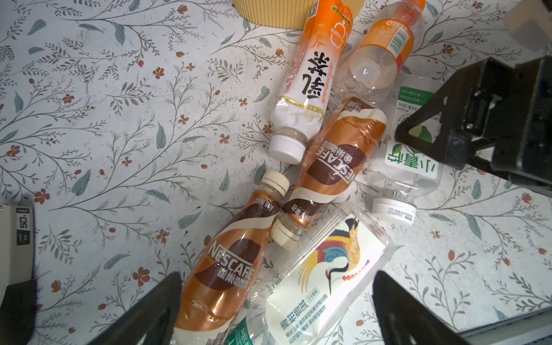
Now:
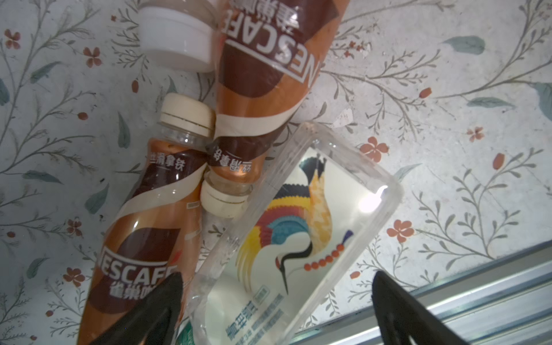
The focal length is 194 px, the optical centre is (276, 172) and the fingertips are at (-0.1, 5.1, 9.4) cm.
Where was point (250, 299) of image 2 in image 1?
[303, 298]
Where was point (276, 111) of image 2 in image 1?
[332, 193]
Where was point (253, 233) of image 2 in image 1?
[313, 254]
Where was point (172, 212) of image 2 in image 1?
[260, 234]
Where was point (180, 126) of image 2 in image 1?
[275, 187]
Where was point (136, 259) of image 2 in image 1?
[238, 256]
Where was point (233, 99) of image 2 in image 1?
[311, 182]
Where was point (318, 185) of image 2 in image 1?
[354, 232]
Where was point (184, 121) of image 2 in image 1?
[277, 185]
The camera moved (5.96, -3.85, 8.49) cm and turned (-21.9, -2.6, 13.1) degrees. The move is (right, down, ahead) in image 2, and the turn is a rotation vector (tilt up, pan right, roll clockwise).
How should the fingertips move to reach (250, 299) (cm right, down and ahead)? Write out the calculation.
Same point in image 1: (303, 298)
Lens distortion: small
Corrected for the turn = (303, 298) rotated by (21.9, 2.6, -13.1) degrees = (324, 203)
Shift in y = 203 − 299 = -96 px
Pixels from centre = 203 − 172 = 31 px
Depth = (focal length × move down − pixels from centre × move ahead) / shift = (194 × (-3.85) − 31 × 8.49) / (-96) = (-746.9 − 263.19) / (-96) = -1010.09 / (-96) = 10.5 cm
Right of the camera ≈ -1.4 cm
Down from the camera ≈ 6.4 cm
Offset = (right, down, depth) − fingertips = (-1.4, 6.4, 10.5) − (-0.1, 5.1, 9.4) = (-1.3, 1.3, 1.1) cm
If I closed now, would that point be between the fingertips? maybe
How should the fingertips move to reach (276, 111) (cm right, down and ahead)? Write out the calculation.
Same point in image 1: (332, 193)
Lens distortion: small
Corrected for the turn = (332, 193) rotated by (21.9, 2.6, -13.1) degrees = (339, 102)
Shift in x = 339 − 276 = 63 px
Pixels from centre = 339 − 276 = 63 px
Depth = (focal length × move right − pixels from centre × move ahead) / shift = (194 × 5.96 − 63 × 8.49) / 63 = (1156.24 − 534.87) / 63 = 621.37 / 63 = 9.9 cm
Right of the camera ≈ 0.0 cm
Down from the camera ≈ -2.9 cm
Offset = (right, down, depth) − fingertips = (0.0, -2.9, 9.9) − (-0.1, 5.1, 9.4) = (0.1, -8.0, 0.5) cm
If I closed now, would that point be between the fingertips? no
